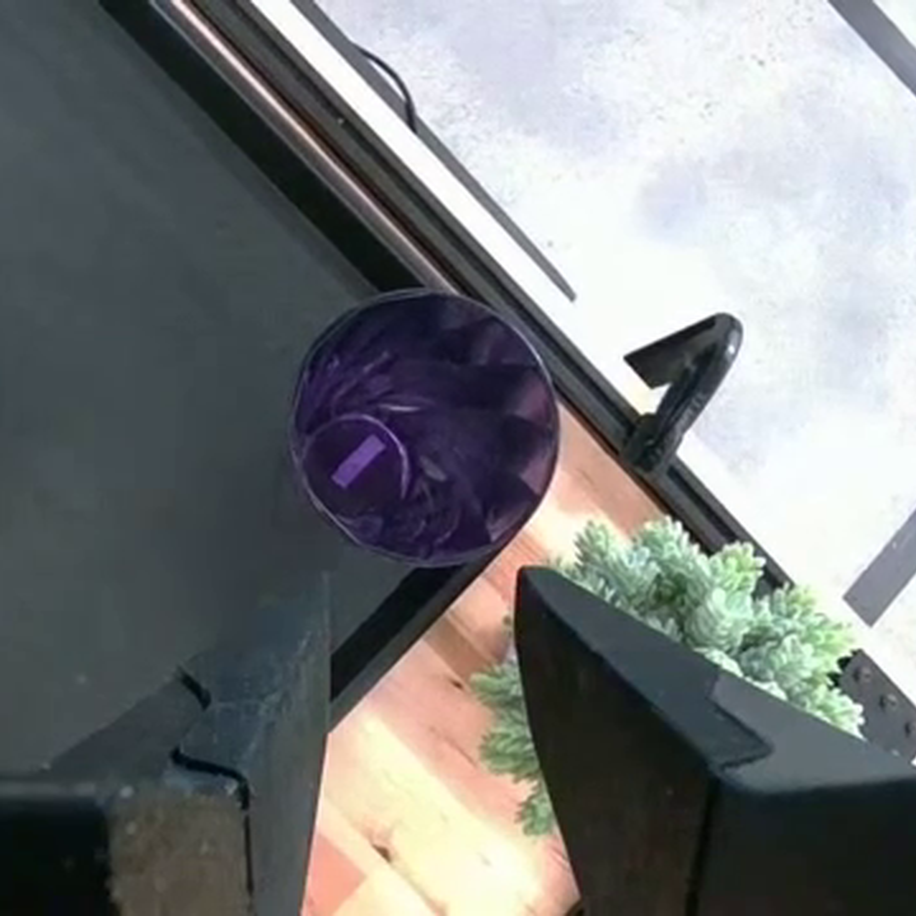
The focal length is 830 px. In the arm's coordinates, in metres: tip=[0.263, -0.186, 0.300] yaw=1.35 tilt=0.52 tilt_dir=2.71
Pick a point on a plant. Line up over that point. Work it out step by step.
Plant: at (764, 634)
Where the gripper would land: (303, 586)
Error right in the image ≈ 0.169 m
Error up in the image ≈ -0.017 m
Image right, in the arm's axes = (cos(yaw), sin(yaw)) = (cos(1.35), sin(1.35)) = (0.219, 0.976)
Image up, in the arm's axes = (-sin(yaw), cos(yaw)) = (-0.976, 0.219)
Move = error right · image right + error up · image up = 0.169 · (0.219, 0.976) + (-0.017) · (-0.976, 0.219) = (0.054, 0.161) m
Goal = tip + move = (0.263, -0.186) + (0.054, 0.161) = (0.317, -0.025) m
Distance to move = √(0.054² + 0.161²) = 0.170 m
Lined up to begin with (within 0.02 m)? 0.170 ≥ 0.02, so no
